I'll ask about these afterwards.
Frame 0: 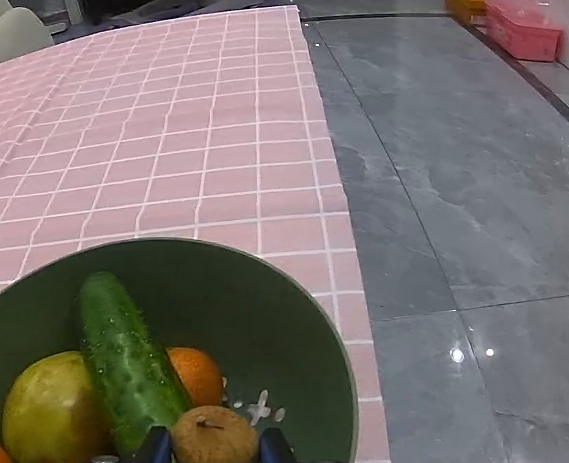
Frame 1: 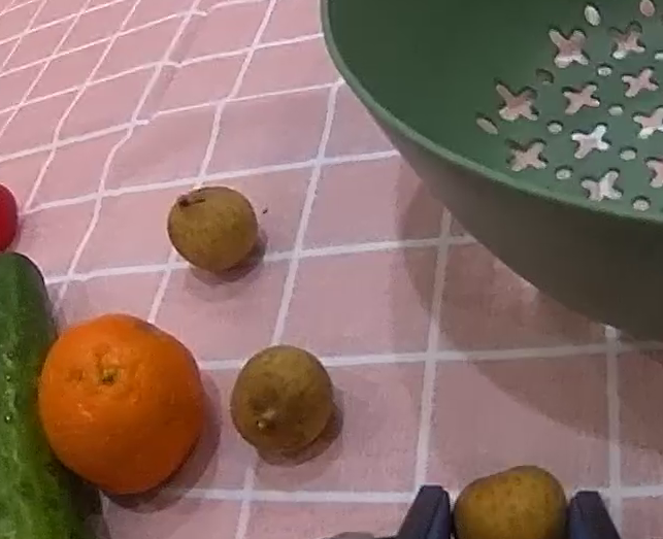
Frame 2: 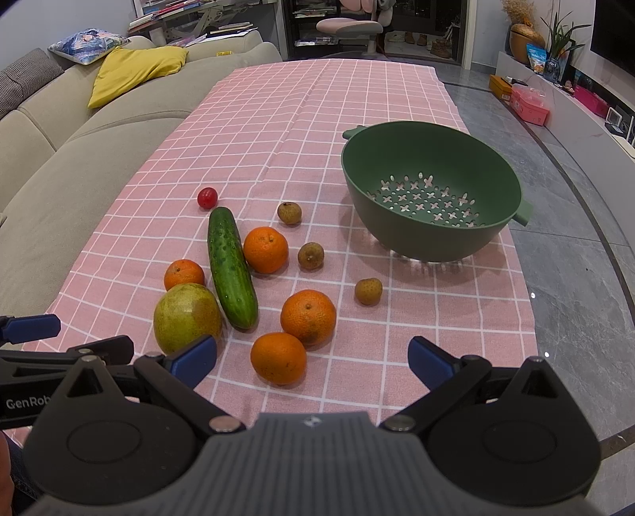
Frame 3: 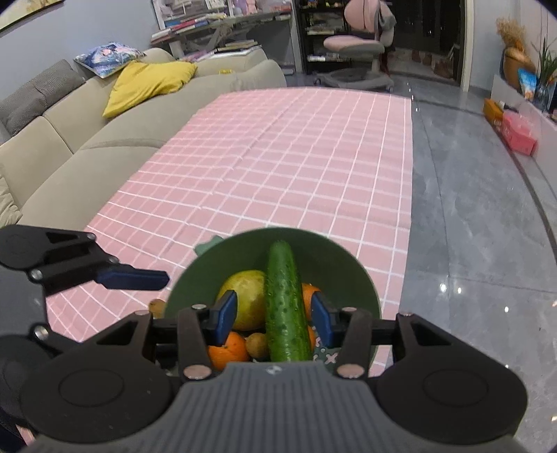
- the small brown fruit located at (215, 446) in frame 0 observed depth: 12 cm
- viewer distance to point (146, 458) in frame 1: 19 cm
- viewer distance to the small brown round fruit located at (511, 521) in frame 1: 13 cm
